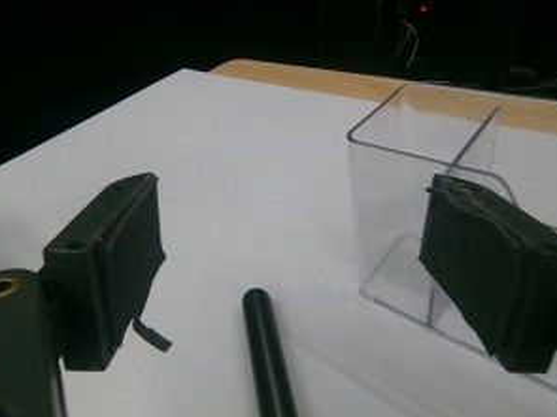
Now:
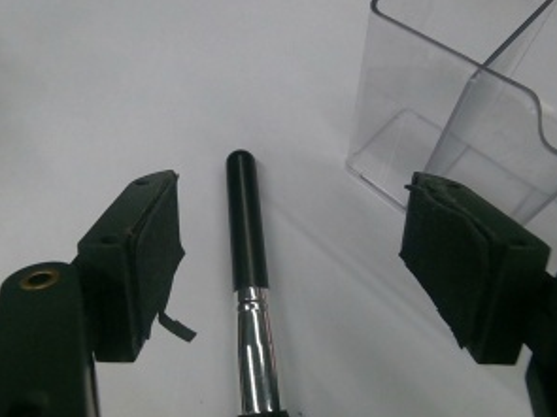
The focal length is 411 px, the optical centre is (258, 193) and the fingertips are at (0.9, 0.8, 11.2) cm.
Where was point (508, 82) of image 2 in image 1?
[477, 172]
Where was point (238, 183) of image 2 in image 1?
[255, 319]
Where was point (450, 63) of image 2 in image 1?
[424, 168]
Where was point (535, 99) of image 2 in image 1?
[502, 181]
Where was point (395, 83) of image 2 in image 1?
[389, 213]
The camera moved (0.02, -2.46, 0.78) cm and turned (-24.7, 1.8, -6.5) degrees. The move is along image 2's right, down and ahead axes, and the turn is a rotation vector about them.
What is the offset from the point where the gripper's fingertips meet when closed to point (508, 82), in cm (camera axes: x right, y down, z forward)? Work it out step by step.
In image 1: (477, 172)
Lens distortion: small
Without the rotation = (477, 172) rotated by (24.7, -1.8, 6.5) degrees = (495, 9)
Parallax in y = 9 - 82 = -73 px
Pixels from centre = 9 - 193 = -184 px
Depth = (focal length · move down - pixels from centre · move ahead) / parallax = (411 · (-2.46) - (-184) · 0.78) / (-73) = (-1011.06 - (-143.52)) / (-73) = -867.54 / (-73) = 11.9 cm
Right of the camera = (x - centre x) · depth / focal length = (508 - 258) · 11.9 / 411 = 7.2 cm
Down from the camera = (y - centre y) · depth / focal length = (82 - 193) · 11.9 / 411 = -3.2 cm
Offset = (right, down, depth) - fingertips = (7.2, -3.2, 11.9) - (0.9, 0.8, 11.2) = (6.3, -4.0, 0.7) cm
Is that point where the fingertips would close? no
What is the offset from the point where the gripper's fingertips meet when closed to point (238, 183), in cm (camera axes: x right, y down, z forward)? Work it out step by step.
In image 1: (255, 319)
Lens distortion: small
Without the rotation = (255, 319) rotated by (24.7, -1.8, 6.5) degrees = (238, 136)
Parallax in y = 136 - 183 = -47 px
Pixels from centre = 136 - 193 = -57 px
Depth = (focal length · move down - pixels from centre · move ahead) / parallax = (411 · (-2.46) - (-57) · 0.78) / (-47) = (-1011.06 - (-44.46)) / (-47) = -966.6 / (-47) = 20.6 cm
Right of the camera = (x - centre x) · depth / focal length = (238 - 258) · 20.6 / 411 = -1.0 cm
Down from the camera = (y - centre y) · depth / focal length = (183 - 193) · 20.6 / 411 = -0.5 cm
Offset = (right, down, depth) - fingertips = (-1.0, -0.5, 20.6) - (0.9, 0.8, 11.2) = (-1.9, -1.3, 9.4) cm
Is that point where the fingertips would close? no
